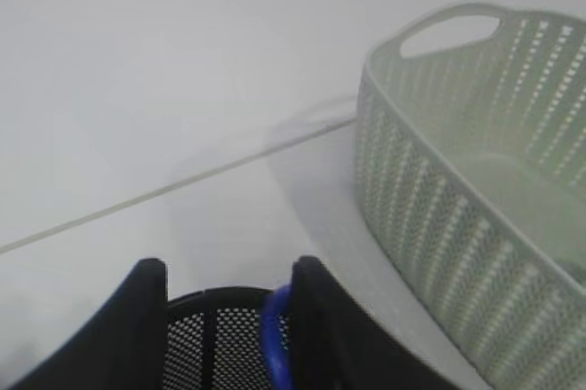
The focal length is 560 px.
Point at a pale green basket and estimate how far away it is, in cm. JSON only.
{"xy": [472, 129], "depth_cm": 35.3}
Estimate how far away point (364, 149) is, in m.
0.285
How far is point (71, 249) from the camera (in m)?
0.297
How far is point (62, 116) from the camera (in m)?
0.375
